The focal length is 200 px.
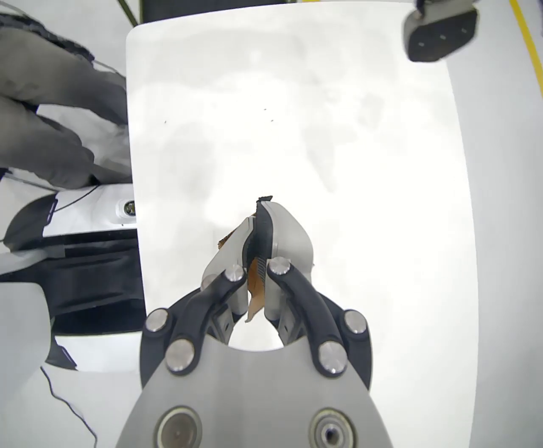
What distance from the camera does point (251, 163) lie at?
1.155 ft

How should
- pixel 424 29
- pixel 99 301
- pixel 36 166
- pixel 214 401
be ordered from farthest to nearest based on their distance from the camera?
1. pixel 99 301
2. pixel 36 166
3. pixel 424 29
4. pixel 214 401

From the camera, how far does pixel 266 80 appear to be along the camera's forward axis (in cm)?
35.2

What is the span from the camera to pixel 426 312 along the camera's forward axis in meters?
0.338

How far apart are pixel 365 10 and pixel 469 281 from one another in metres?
0.537

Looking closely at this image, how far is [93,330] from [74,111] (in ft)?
3.297

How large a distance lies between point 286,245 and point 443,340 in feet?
1.514

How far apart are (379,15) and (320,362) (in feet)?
1.808

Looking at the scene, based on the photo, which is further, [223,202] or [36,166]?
[36,166]

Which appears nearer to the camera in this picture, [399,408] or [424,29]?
[424,29]

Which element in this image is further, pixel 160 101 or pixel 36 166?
pixel 36 166

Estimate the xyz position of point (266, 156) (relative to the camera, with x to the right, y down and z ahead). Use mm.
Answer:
(10, -104, 351)

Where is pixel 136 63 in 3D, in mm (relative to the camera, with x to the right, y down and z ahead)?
(-224, -283, 360)

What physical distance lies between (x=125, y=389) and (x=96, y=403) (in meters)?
0.179

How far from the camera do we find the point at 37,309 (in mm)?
321

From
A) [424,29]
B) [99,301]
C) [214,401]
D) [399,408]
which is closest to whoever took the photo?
[214,401]

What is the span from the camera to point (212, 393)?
0.173 ft

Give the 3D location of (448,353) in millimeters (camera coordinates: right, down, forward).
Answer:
(350, 250, 336)

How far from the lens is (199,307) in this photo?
7.3 cm

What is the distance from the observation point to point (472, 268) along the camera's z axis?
1.098 ft

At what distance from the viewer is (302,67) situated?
34.9 cm

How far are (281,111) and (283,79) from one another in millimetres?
59

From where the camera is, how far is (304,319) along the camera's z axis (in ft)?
0.223
